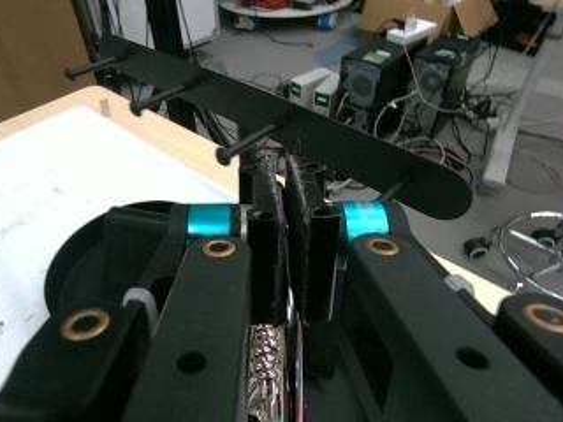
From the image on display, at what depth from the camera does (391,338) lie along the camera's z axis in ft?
0.205

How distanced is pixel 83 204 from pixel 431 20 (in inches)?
84.38

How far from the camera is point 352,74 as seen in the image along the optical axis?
144.0 centimetres

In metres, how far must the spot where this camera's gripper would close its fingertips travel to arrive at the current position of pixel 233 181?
0.341

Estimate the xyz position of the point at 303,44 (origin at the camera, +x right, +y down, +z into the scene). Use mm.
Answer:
(131, -1028, 2377)

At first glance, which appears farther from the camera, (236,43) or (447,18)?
(236,43)

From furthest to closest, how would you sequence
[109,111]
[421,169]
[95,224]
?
1. [109,111]
2. [95,224]
3. [421,169]

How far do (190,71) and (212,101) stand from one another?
0.072 ft

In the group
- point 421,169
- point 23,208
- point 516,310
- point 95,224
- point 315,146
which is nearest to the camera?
point 516,310

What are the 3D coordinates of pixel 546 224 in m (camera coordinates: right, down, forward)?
(0.854, 0.043, 1.312)

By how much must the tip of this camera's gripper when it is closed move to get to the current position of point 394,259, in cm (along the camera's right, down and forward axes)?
(2.3, 0.1, -3.8)

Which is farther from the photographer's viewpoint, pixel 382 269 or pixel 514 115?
pixel 514 115

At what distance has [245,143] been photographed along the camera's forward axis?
174mm

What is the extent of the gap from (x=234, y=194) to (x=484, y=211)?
1.188 metres

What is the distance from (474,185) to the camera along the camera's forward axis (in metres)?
1.458

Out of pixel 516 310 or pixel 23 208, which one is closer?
pixel 516 310

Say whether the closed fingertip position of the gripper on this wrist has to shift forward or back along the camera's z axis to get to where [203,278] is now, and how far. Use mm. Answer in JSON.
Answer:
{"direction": "back", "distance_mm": 46}

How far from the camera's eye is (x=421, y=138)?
1619 mm

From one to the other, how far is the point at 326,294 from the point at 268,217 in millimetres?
24

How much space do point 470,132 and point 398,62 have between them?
1.735 ft

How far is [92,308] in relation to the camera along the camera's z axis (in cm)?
6.0

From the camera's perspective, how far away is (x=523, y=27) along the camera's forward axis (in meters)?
2.224

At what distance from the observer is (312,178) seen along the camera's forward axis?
105mm

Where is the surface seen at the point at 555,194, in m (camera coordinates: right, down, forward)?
(0.963, -0.059, 1.436)

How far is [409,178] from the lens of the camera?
16.0 centimetres

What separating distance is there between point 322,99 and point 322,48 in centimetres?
88.9

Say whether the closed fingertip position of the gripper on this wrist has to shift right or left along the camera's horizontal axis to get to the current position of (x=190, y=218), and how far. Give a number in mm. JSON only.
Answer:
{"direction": "left", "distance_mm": 21}
